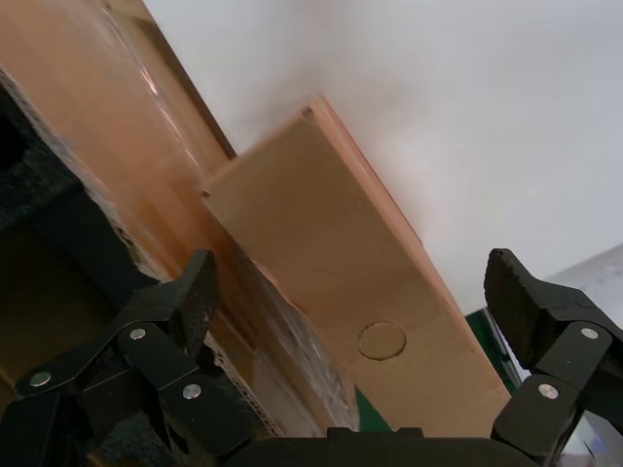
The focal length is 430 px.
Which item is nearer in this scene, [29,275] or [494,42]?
[494,42]

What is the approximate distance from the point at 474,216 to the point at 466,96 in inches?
4.17

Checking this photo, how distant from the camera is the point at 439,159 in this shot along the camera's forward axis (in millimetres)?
343

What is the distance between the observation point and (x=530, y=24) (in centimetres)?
29.2

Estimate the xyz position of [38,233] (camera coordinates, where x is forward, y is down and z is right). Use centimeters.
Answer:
(45.5, 0.1, -29.3)

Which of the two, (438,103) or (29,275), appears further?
(29,275)

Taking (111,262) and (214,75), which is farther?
(111,262)

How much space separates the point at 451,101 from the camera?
31.9 cm

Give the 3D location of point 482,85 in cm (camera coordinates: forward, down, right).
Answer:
(31.4, -11.1, 12.7)

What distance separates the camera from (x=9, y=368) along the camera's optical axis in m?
0.394

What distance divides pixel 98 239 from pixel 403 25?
1.251 ft

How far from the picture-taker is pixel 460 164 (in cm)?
34.6

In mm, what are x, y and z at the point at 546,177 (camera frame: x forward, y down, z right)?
(355, -47, 199)

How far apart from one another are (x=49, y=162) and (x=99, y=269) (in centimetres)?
19.2

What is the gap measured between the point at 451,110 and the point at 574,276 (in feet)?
2.445

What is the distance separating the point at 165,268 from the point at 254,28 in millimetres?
180

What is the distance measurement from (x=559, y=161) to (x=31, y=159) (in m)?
0.422

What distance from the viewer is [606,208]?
1.226 ft

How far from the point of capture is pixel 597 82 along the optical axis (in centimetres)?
31.5

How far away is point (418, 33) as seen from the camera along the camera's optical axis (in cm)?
29.5

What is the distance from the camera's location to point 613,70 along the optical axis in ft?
1.020
